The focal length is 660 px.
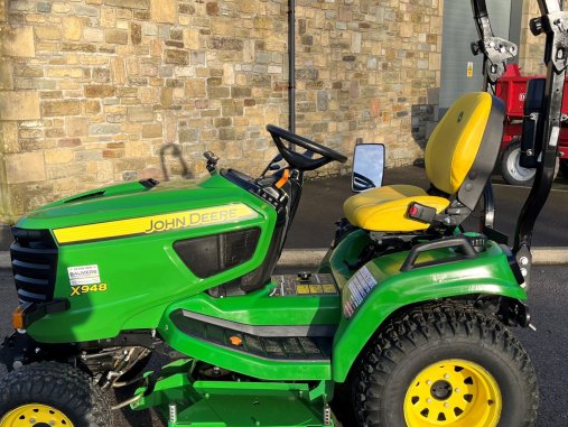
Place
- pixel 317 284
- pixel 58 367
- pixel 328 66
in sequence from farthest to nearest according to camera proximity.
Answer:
pixel 328 66 > pixel 317 284 > pixel 58 367

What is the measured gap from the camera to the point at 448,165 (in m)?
3.14

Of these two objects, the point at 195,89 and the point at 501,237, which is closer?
the point at 501,237

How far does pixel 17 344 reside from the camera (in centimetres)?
286

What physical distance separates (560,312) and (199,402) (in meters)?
3.09

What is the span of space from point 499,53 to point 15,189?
557cm

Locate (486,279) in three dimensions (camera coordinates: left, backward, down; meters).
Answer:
(-0.83, -2.71, 0.27)

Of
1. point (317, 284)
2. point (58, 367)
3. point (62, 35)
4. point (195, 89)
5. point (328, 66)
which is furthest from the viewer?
point (328, 66)

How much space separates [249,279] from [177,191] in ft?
1.63

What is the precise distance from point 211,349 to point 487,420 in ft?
3.84

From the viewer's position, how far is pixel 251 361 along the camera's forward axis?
104 inches

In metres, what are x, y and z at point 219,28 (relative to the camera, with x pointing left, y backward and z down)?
(0.86, -8.83, -2.44)

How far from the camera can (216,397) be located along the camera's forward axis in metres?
2.81

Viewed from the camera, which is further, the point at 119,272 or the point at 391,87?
the point at 391,87

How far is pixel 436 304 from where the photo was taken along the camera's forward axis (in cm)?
283

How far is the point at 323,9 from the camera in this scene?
10.2 meters

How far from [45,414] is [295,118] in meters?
7.82

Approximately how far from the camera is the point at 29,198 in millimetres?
7402

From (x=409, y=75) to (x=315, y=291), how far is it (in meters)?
9.66

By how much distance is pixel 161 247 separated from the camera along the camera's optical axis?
2.70 metres

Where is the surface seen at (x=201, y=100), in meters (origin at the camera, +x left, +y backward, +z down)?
(1.09, -8.79, -1.49)

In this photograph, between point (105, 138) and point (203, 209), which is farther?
point (105, 138)

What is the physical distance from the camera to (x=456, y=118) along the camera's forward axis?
132 inches
